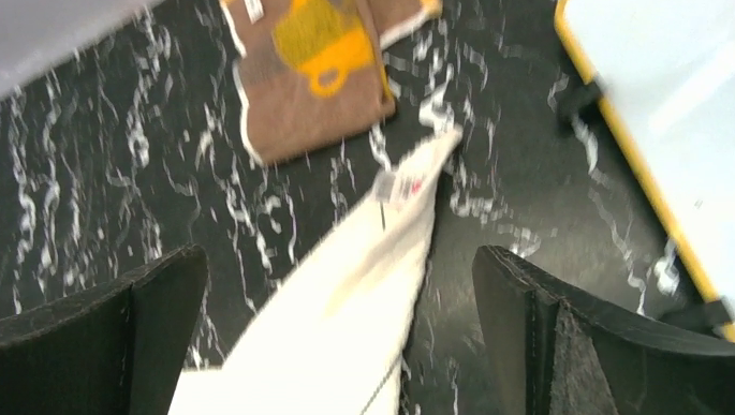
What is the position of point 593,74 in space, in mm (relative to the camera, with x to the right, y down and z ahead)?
(149, -88, 305)

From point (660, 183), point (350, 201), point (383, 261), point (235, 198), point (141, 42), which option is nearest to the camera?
point (660, 183)

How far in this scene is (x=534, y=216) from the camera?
1.071 ft

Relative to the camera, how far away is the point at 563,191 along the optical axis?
32.4 centimetres

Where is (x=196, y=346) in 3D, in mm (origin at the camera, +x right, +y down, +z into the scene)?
(-147, 120, 400)

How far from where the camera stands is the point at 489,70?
1.197 ft

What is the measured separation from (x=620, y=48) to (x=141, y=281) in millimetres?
305

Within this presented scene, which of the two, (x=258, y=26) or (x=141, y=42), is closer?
(x=258, y=26)

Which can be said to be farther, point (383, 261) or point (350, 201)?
point (350, 201)

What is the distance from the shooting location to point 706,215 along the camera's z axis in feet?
0.843

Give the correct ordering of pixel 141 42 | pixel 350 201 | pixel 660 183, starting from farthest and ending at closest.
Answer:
1. pixel 141 42
2. pixel 350 201
3. pixel 660 183

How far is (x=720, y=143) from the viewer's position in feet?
0.824

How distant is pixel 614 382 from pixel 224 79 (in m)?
0.462

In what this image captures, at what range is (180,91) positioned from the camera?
48.4 centimetres

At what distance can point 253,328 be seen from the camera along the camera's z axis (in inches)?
14.86

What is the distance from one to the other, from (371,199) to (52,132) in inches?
16.90

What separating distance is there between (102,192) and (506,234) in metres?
0.414

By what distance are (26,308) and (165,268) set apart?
495 mm

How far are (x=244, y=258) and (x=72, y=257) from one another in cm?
21.6

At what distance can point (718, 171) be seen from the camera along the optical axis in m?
0.252

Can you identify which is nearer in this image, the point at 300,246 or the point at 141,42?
the point at 300,246

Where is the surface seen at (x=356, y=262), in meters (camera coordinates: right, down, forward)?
(-0.008, 0.042, 0.359)

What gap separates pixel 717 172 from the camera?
252 millimetres
